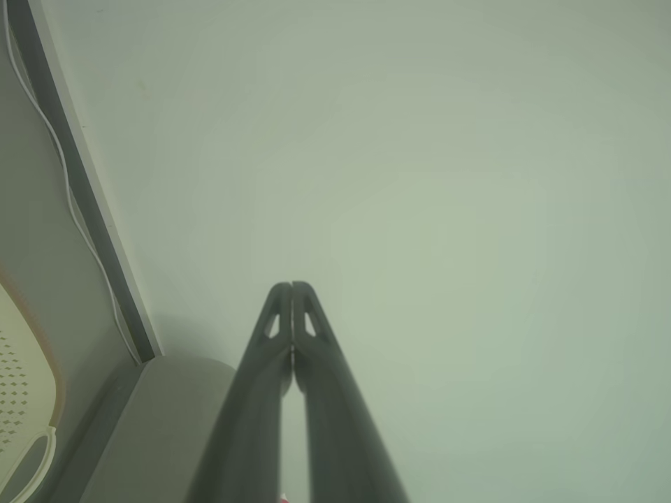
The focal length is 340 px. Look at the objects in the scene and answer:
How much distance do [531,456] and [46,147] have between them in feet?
5.387

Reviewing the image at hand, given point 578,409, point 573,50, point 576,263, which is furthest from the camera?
point 578,409

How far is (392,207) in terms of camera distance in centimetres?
74.6

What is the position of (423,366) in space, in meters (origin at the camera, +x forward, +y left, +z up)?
(0.967, -0.247, -0.323)

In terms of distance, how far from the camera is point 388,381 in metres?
0.997

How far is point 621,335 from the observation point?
0.921m

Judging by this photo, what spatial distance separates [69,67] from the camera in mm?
584

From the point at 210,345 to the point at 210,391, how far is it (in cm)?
24.2

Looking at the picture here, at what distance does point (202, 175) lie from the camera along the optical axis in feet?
2.278

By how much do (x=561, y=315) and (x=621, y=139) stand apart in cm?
42.4

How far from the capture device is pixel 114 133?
0.644 metres

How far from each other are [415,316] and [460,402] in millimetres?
376

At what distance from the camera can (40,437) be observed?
38.1 centimetres

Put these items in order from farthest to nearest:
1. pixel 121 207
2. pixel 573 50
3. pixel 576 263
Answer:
pixel 576 263 → pixel 121 207 → pixel 573 50

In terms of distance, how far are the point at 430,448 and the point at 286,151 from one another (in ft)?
3.541

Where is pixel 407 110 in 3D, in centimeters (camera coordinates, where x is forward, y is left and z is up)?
(65.7, -13.3, 26.3)

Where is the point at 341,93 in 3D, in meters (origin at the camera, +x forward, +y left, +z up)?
(0.637, -0.012, 0.290)

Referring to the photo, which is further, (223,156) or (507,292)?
(507,292)

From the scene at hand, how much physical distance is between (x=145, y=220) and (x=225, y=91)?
0.340 metres

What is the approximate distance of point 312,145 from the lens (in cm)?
67.8

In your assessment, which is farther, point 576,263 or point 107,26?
point 576,263

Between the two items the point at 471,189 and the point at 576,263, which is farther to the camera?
the point at 576,263

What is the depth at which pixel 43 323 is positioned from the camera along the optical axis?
571mm
